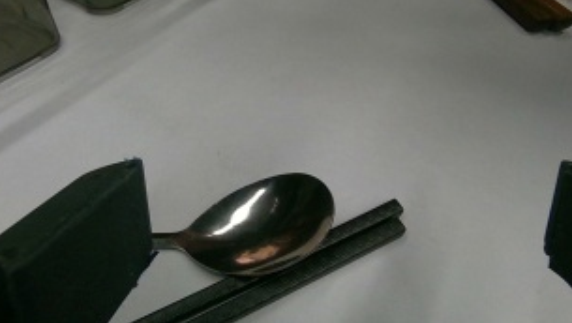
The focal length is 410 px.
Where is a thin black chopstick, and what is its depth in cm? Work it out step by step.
Position in the image: (201, 312)
Edge pixels: (238, 278), (254, 310)
Size in pixels = √((254 − 238)² + (310 − 278)²) = 36 px
Actual size ≈ 1.1 cm
Distance = focal length × actual size ÷ size in pixels = 410 × 1.1 ÷ 36 = 12.5 cm
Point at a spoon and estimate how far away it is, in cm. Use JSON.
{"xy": [265, 226], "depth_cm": 13.6}
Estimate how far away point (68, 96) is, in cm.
17.4
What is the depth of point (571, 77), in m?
0.239
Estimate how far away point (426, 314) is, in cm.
13.7
